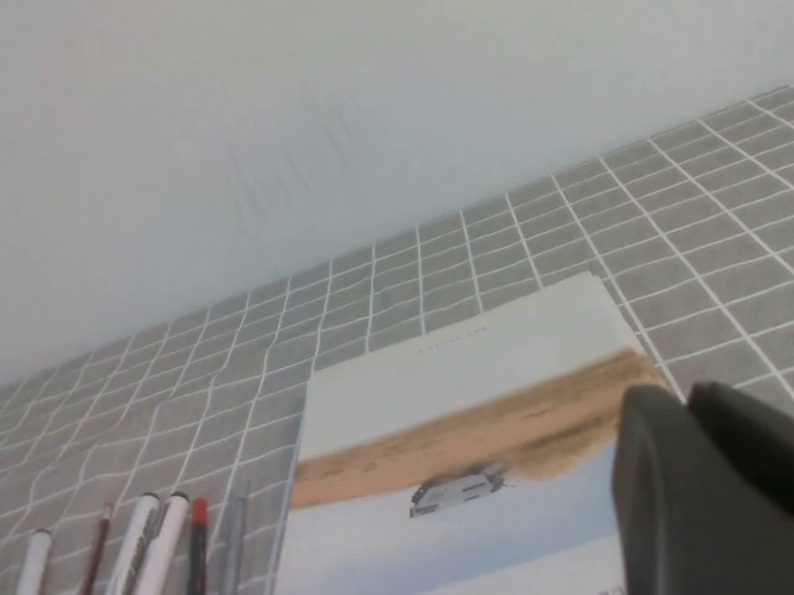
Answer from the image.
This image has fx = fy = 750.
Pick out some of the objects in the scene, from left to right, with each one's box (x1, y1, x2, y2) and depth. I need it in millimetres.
- white marker: [16, 529, 52, 595]; 515 mm
- brown pencil: [79, 503, 114, 595]; 525 mm
- white marker: [105, 492, 160, 595]; 480 mm
- white marker: [135, 492, 190, 595]; 456 mm
- red and black pen: [186, 498, 208, 595]; 458 mm
- gray pen: [218, 481, 249, 595]; 467 mm
- white printed book: [275, 274, 660, 595]; 405 mm

